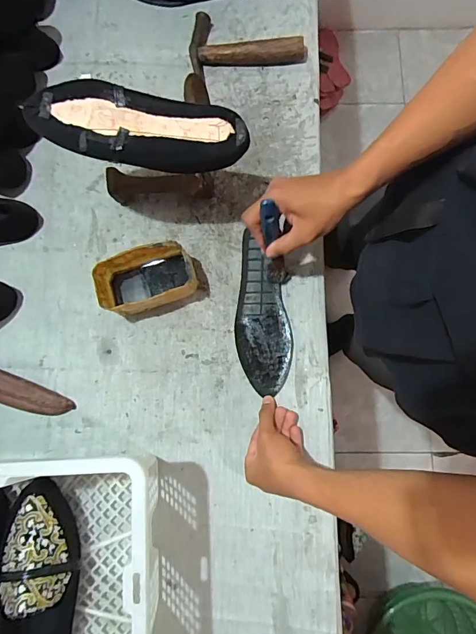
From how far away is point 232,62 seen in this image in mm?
620

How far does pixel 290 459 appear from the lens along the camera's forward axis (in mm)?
474

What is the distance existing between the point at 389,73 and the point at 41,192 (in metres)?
1.380

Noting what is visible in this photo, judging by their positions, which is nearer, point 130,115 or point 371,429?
point 130,115

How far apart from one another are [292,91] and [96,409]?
1.845 feet

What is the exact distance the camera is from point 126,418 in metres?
0.571

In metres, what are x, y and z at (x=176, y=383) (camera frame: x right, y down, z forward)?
(-0.084, 0.092, 0.572)

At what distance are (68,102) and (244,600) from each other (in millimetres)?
620

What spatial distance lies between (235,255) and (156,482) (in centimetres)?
32.7

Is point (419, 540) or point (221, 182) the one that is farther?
point (221, 182)

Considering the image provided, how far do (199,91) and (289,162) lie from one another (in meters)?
0.163

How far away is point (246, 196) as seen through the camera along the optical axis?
60.1cm

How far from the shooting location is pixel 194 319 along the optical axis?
583 millimetres

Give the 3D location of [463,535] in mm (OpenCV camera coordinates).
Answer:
(159, 153, 287)

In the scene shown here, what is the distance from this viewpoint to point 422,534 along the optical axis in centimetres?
31.0

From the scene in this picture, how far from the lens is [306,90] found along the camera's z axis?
0.613 m

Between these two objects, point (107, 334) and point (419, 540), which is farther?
point (107, 334)

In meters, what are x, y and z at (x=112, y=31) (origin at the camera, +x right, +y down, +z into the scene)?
(-0.202, -0.462, 0.635)

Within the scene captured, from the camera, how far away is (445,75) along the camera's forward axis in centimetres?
34.0

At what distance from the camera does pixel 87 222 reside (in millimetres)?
612

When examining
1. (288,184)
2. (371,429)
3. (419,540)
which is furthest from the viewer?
(371,429)

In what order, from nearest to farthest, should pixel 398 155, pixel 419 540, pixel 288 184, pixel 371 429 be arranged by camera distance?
pixel 419 540
pixel 398 155
pixel 288 184
pixel 371 429

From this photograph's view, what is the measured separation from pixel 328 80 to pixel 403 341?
1.303 meters
